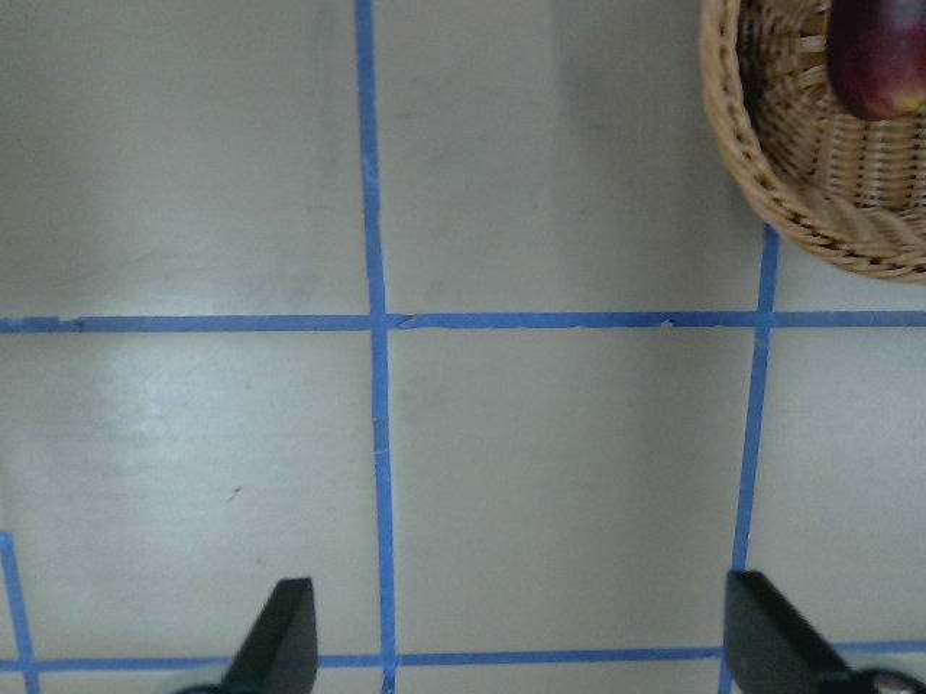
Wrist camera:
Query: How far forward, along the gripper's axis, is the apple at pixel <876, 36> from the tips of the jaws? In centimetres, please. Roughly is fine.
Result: 19 centimetres
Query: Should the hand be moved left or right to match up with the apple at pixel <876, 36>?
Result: right
